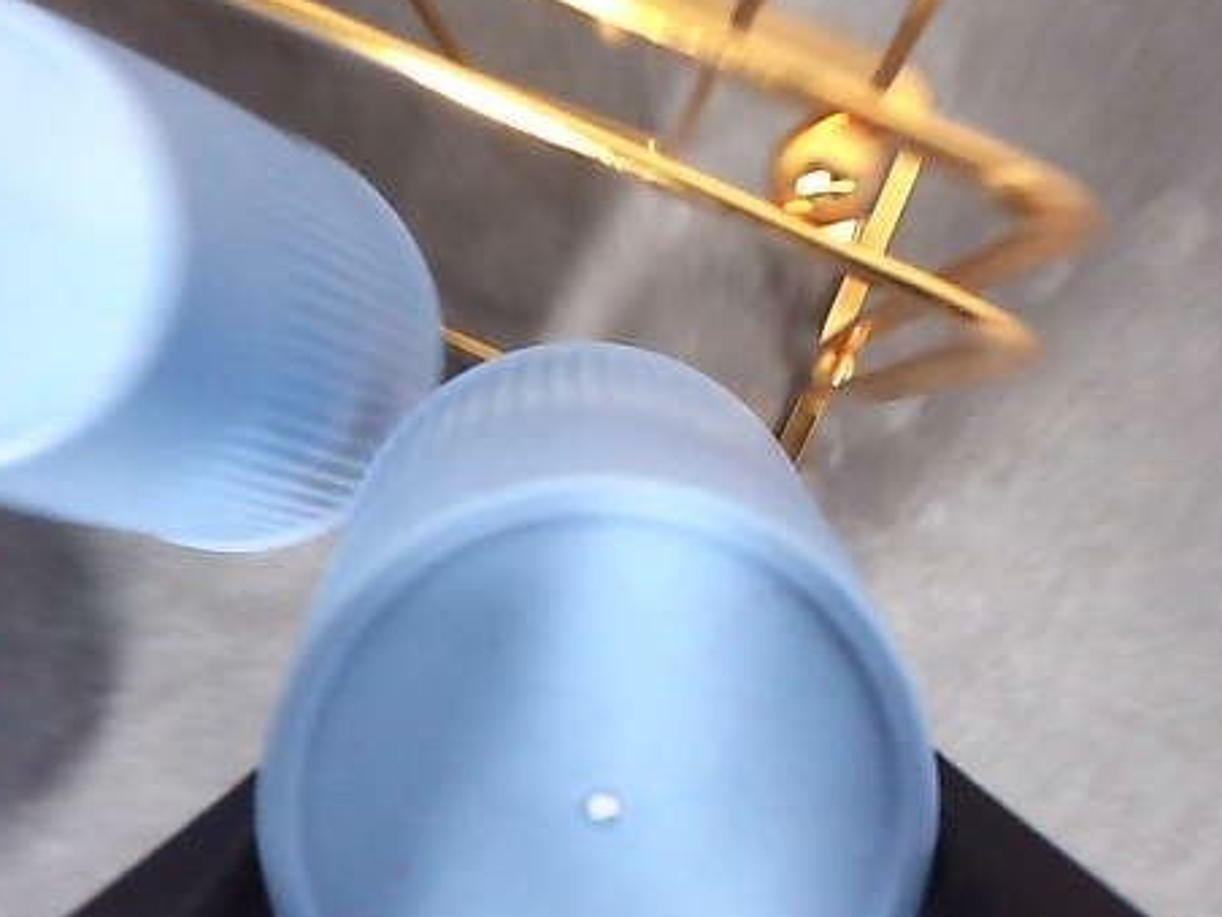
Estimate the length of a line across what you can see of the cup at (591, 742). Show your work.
Real span ≈ 5.3 cm
Edge pixels: (300, 646), (928, 855)
Span in pixels = √((928 − 300)² + (855 − 646)²) = 662 px
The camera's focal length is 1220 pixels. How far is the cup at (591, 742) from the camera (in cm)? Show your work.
Depth = focal length × real span / span in pixels = 1220 × 5.3 / 662 = 9.8 cm
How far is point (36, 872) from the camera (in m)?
0.297
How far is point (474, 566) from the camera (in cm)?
9.4
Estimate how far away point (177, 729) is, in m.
0.292
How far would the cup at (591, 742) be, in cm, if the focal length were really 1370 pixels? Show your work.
Depth = focal length × real span / span in pixels = 1370 × 5.3 / 662 = 11.0 cm
